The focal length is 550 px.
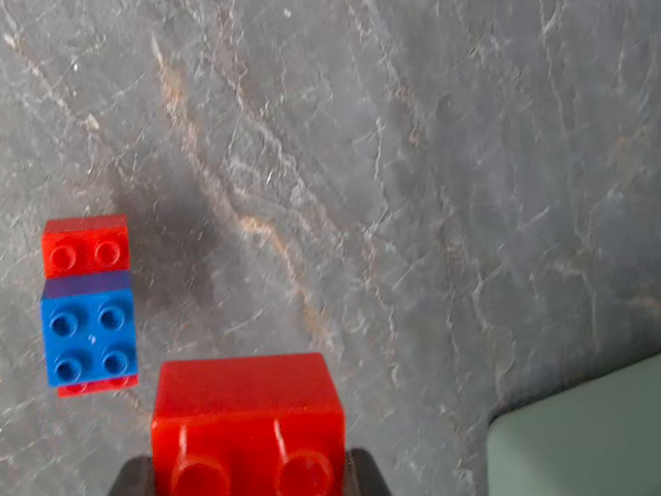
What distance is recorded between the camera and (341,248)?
0.31 metres

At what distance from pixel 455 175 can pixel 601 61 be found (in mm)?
107

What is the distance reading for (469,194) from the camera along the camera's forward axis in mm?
330

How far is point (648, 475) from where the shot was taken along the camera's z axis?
31.1cm

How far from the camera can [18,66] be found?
0.22 m

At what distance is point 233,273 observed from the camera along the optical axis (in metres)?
0.29

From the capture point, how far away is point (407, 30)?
28.5cm

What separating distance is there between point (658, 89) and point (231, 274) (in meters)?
0.28

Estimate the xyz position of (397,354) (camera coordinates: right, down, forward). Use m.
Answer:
(0.036, 0.057, 0.343)

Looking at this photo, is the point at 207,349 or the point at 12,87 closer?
the point at 12,87

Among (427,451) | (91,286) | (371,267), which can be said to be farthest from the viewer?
(427,451)

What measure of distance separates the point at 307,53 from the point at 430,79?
0.233 feet

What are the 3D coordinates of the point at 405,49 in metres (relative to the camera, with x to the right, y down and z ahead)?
(0.037, -0.097, 0.288)

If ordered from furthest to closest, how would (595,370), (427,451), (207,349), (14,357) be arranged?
(595,370) → (427,451) → (207,349) → (14,357)

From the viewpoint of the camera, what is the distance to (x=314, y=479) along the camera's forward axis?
0.09 m

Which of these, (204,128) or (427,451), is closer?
(204,128)

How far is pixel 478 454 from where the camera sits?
391 millimetres

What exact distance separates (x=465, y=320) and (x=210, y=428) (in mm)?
285

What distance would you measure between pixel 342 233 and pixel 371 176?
3.2cm

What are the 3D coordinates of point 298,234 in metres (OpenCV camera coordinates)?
(-0.019, -0.008, 0.296)

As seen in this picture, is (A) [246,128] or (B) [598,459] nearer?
(A) [246,128]

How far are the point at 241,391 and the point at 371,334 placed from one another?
242mm

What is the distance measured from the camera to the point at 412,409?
0.36m
